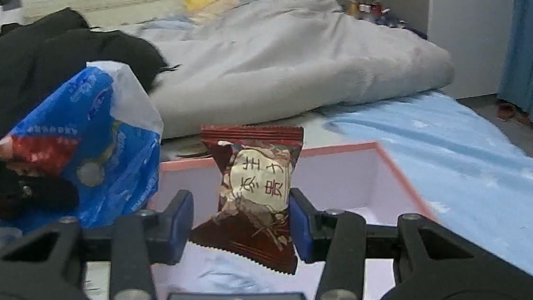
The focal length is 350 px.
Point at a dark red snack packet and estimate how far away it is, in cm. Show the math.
Position in the image: (255, 159)
Endpoints: (243, 255), (249, 126)
Apparent size = √((249 - 243)² + (255 - 126)²) = 129 px
Actual size ≈ 5.7 cm
Depth = focal length × actual size / apparent size = 350 × 5.7 / 129 = 15.5 cm
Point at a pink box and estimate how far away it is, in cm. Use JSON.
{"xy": [358, 178], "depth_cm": 48.6}
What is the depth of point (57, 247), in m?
0.07
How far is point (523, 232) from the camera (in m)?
0.38
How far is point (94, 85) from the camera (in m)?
0.19
